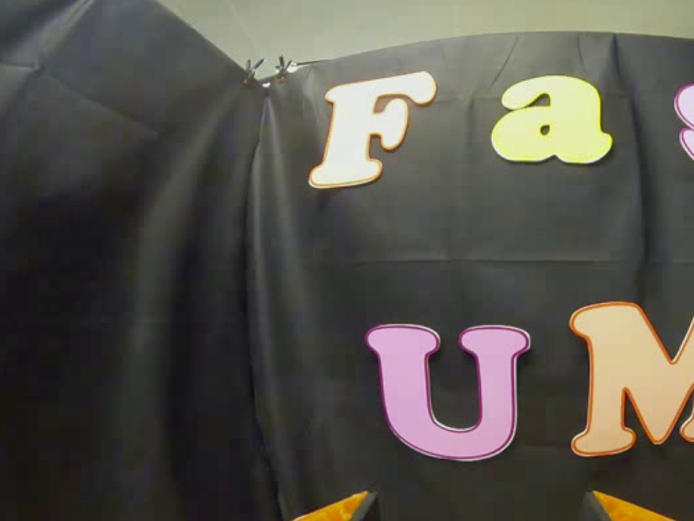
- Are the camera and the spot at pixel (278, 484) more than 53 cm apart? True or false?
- true
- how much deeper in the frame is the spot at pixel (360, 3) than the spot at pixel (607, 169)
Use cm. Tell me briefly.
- Estimated 121.6 cm.
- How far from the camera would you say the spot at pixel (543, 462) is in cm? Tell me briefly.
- 59.6 cm from the camera.
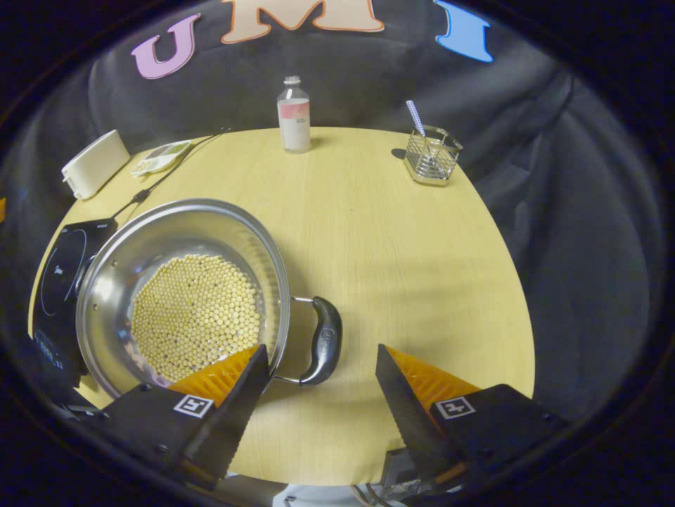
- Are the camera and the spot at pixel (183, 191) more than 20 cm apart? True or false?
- true
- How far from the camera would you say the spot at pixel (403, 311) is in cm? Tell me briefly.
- 24.7 cm from the camera.
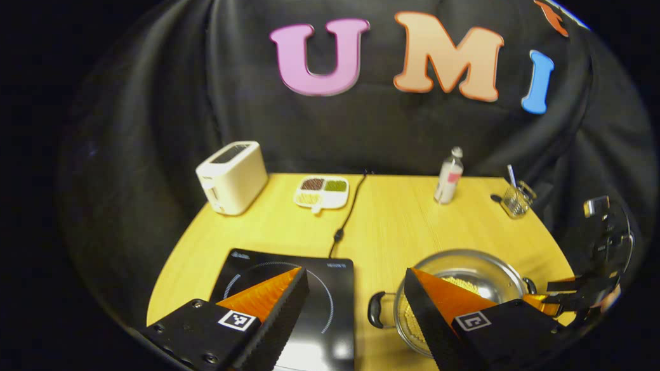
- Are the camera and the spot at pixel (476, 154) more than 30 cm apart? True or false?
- true
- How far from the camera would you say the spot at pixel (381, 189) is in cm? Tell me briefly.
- 63.2 cm from the camera.
